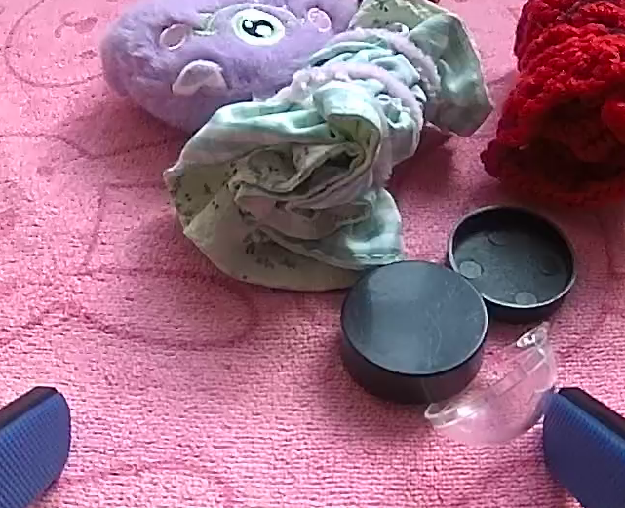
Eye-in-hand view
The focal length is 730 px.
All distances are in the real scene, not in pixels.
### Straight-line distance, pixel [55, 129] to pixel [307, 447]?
13.5 centimeters

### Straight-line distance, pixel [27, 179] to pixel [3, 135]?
2.6 centimeters

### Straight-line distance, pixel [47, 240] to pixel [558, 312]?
13.5 centimeters

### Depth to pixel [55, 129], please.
22.3 centimeters

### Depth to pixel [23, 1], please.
28.1 centimeters

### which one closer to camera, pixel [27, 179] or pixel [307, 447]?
Pixel [307, 447]

